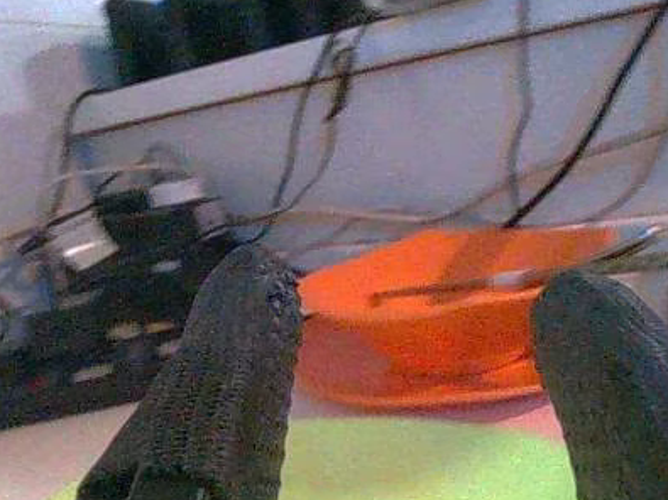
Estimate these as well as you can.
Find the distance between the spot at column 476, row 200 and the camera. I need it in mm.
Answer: About 588 mm.
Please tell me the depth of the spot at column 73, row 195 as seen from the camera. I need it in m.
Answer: About 0.742 m.
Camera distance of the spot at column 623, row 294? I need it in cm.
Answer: About 8.7 cm.
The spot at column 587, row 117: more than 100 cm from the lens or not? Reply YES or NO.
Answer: NO.
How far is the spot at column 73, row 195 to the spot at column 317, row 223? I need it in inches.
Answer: About 10.7 in.
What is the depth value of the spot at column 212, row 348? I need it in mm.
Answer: About 76 mm.
